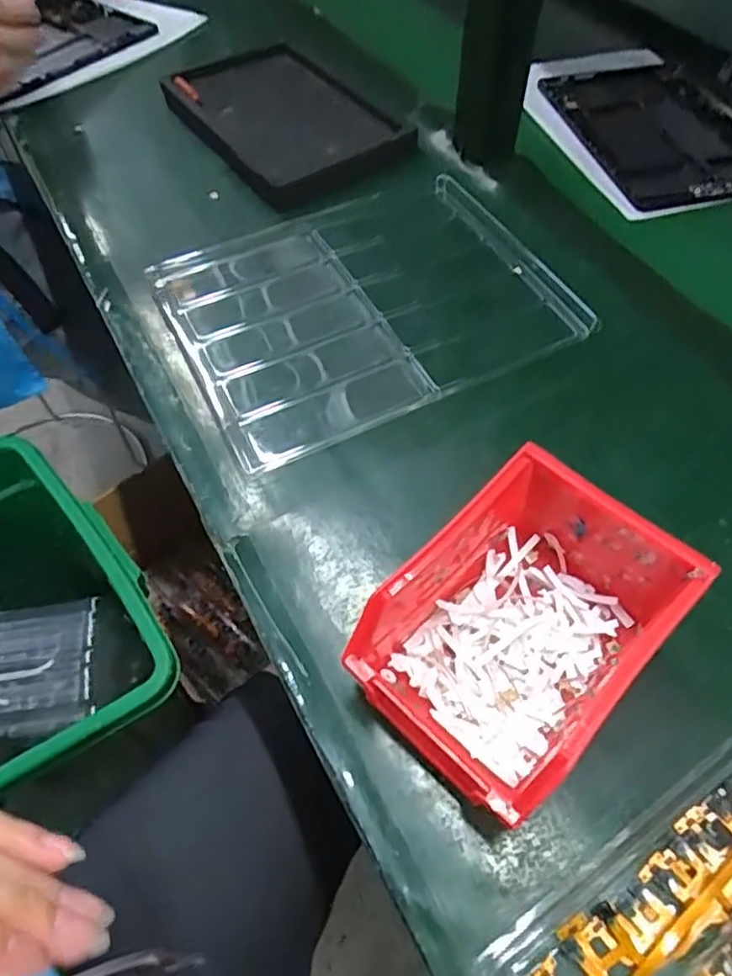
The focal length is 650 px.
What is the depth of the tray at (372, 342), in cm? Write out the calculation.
Endpoints: (202, 399), (536, 257)
Actual size ≈ 27.7 cm
Size in pixels = sqrt((536 - 202)^2 + (399 - 257)^2) = 363 px
Distance = focal length * actual size / size in pixels = 650 * 27.7 / 363 = 49.6 cm
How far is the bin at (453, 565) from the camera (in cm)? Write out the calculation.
Endpoints: (617, 500), (422, 758)
Actual size ≈ 15.6 cm
Size in pixels = sqrt((617 - 422)^2 + (758 - 500)^2) = 323 px
Distance = focal length * actual size / size in pixels = 650 * 15.6 / 323 = 31.4 cm
